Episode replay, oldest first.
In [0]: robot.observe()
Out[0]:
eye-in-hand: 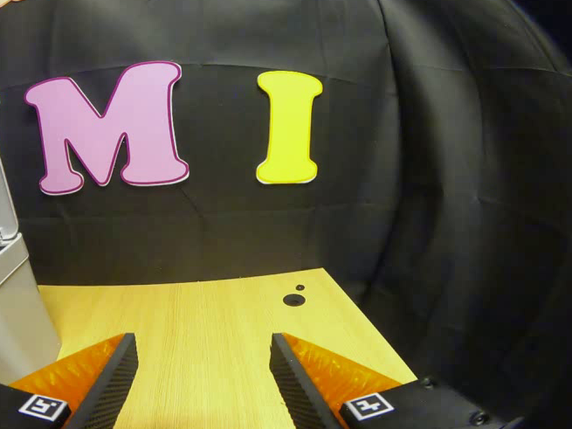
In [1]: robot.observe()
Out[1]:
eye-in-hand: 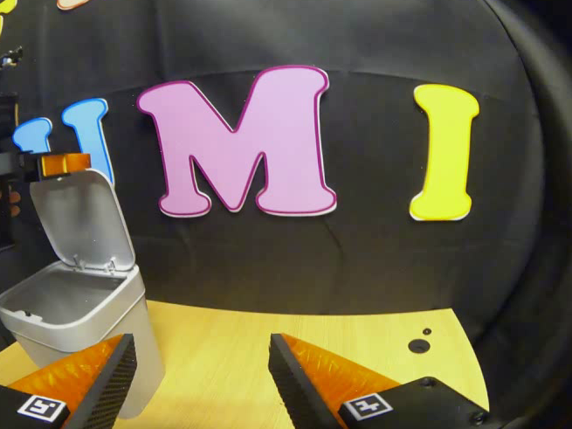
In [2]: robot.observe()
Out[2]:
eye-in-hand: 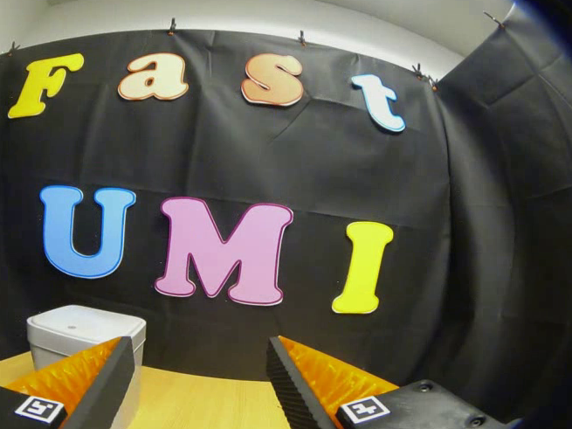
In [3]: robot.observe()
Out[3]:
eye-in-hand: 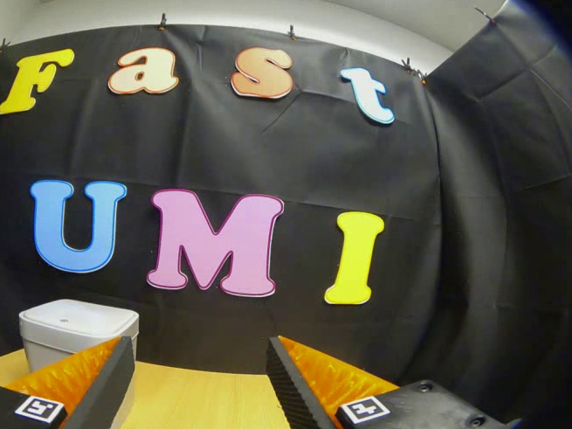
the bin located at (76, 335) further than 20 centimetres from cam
yes
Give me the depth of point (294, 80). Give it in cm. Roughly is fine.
95 centimetres
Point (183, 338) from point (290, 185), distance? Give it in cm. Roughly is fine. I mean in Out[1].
46 centimetres
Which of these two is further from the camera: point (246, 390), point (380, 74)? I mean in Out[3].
point (380, 74)
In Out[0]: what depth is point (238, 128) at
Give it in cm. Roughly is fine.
61 centimetres
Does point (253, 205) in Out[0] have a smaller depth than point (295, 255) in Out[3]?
yes
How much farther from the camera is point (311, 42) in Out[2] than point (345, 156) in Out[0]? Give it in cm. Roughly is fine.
37 centimetres
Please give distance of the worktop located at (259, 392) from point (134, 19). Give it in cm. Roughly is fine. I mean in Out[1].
93 centimetres
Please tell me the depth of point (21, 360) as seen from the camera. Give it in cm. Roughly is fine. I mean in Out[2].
42 centimetres
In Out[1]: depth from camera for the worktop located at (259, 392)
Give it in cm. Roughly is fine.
43 centimetres
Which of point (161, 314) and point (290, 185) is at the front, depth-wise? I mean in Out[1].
point (290, 185)
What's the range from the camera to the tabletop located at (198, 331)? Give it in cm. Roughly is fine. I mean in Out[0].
52 centimetres
